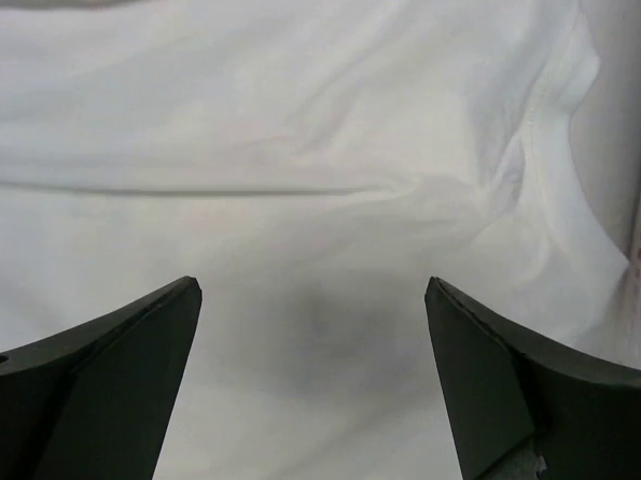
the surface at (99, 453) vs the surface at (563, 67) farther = surface at (563, 67)
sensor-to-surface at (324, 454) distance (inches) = 10.8
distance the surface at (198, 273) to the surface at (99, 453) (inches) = 7.4
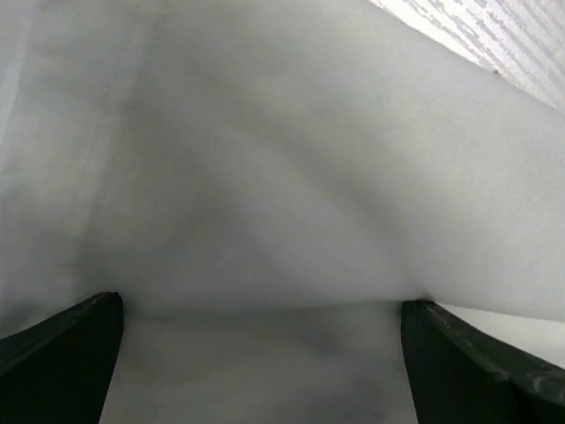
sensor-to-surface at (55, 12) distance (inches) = 4.8
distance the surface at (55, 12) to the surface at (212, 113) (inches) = 1.7
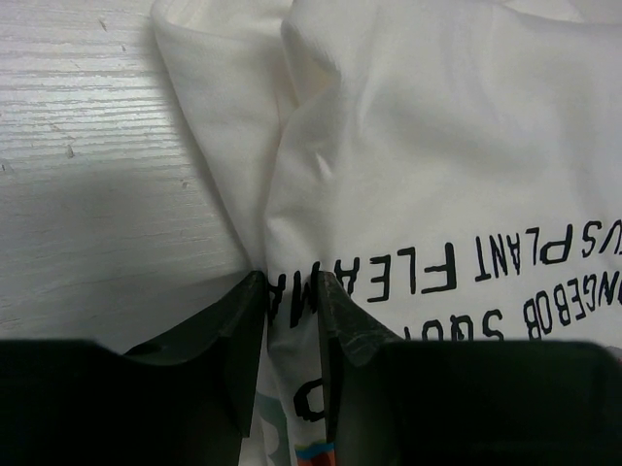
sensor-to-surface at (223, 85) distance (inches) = 5.1
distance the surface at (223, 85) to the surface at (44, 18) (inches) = 2.1
